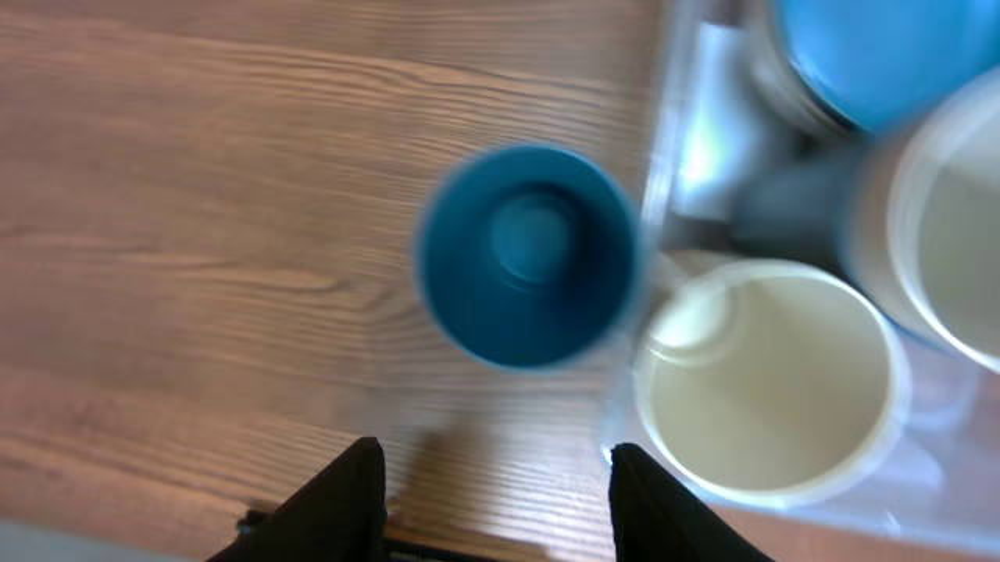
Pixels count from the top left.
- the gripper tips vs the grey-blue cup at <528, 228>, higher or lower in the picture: Lower.
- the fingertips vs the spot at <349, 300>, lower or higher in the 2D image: Lower.
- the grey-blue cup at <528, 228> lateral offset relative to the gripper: 0.019 meters to the right.
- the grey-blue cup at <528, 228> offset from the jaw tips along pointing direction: 0.266 meters.
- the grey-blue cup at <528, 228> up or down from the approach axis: Down.
